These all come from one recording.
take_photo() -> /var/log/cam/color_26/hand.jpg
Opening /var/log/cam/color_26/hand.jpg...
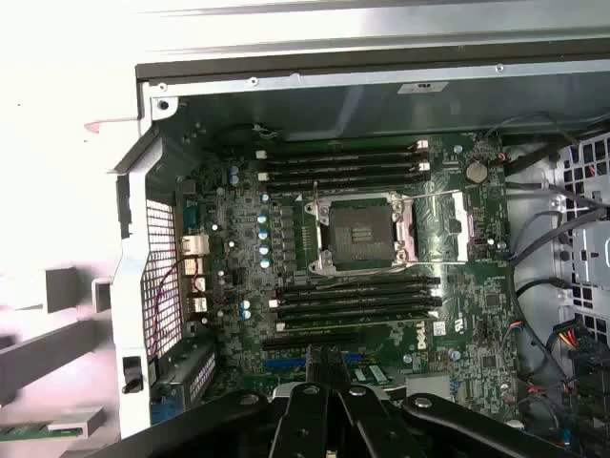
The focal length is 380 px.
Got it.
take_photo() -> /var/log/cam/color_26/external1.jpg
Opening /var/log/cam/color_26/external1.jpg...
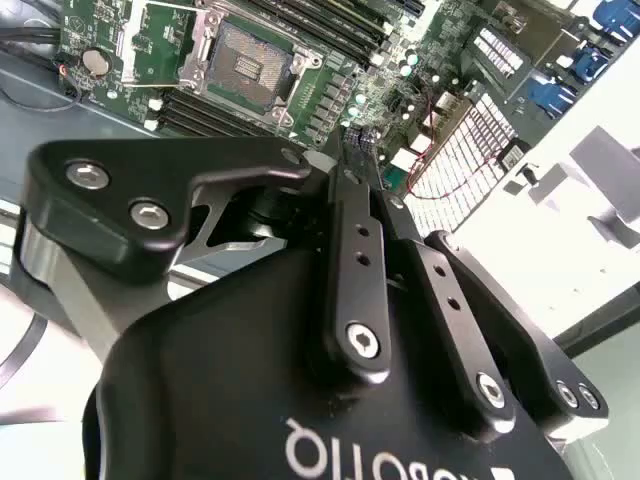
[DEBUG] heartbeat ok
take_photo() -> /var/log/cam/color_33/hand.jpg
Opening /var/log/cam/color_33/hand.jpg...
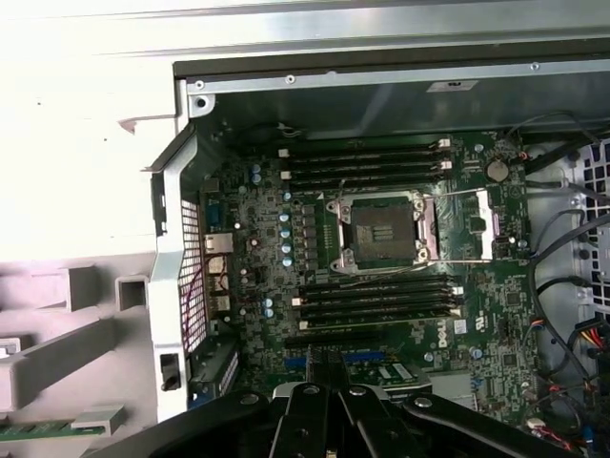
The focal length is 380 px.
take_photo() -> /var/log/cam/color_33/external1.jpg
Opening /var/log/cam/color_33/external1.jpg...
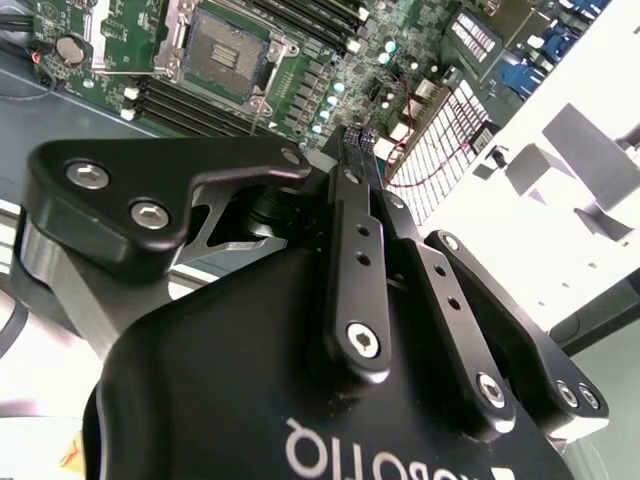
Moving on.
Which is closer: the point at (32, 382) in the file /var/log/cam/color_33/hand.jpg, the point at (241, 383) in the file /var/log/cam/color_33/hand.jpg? Between the point at (32, 382) in the file /var/log/cam/color_33/hand.jpg and the point at (241, 383) in the file /var/log/cam/color_33/hand.jpg, the lens is nearest to the point at (32, 382) in the file /var/log/cam/color_33/hand.jpg.
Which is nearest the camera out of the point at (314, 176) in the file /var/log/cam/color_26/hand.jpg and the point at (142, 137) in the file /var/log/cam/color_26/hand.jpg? Depth-wise, of the point at (314, 176) in the file /var/log/cam/color_26/hand.jpg and the point at (142, 137) in the file /var/log/cam/color_26/hand.jpg, the nearer is the point at (142, 137) in the file /var/log/cam/color_26/hand.jpg.
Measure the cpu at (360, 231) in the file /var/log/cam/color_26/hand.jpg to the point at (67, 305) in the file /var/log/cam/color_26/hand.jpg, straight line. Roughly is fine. The estimated distance from the point at (67, 305) in the file /var/log/cam/color_26/hand.jpg to the cpu at (360, 231) in the file /var/log/cam/color_26/hand.jpg is 28 centimetres.
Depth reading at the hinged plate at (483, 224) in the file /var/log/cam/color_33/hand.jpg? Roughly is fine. The distance from the camera to the hinged plate at (483, 224) in the file /var/log/cam/color_33/hand.jpg is 31 centimetres.
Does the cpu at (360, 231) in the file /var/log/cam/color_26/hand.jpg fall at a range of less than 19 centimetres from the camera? no
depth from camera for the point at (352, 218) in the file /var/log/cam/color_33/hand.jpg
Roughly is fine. The point at (352, 218) in the file /var/log/cam/color_33/hand.jpg sits 35 centimetres from the camera.
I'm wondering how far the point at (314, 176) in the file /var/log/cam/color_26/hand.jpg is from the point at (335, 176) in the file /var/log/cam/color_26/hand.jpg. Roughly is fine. The point at (335, 176) in the file /var/log/cam/color_26/hand.jpg and the point at (314, 176) in the file /var/log/cam/color_26/hand.jpg are 2 centimetres apart.
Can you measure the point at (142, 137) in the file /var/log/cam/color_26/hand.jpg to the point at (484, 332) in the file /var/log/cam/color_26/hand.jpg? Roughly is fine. The real-world distance between the point at (142, 137) in the file /var/log/cam/color_26/hand.jpg and the point at (484, 332) in the file /var/log/cam/color_26/hand.jpg is approximately 33 centimetres.
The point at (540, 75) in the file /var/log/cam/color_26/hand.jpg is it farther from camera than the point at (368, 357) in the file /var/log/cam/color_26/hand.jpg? no
